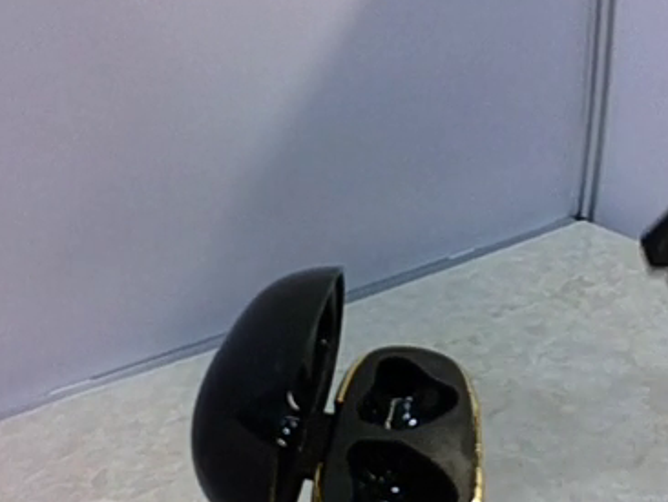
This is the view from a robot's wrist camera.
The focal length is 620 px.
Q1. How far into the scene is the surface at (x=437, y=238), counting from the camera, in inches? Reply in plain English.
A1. Depth: 31.6 inches.

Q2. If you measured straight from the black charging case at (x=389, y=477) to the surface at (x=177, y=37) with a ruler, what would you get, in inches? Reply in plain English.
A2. approx 20.7 inches

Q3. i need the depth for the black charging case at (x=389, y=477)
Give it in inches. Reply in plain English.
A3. Depth: 3.3 inches.

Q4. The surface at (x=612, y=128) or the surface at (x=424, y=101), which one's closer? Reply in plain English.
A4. The surface at (x=424, y=101) is closer.

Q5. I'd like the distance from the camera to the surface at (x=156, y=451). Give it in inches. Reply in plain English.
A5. It's about 18.9 inches away.

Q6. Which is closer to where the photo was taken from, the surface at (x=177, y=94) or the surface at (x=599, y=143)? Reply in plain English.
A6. The closer one is the surface at (x=177, y=94).

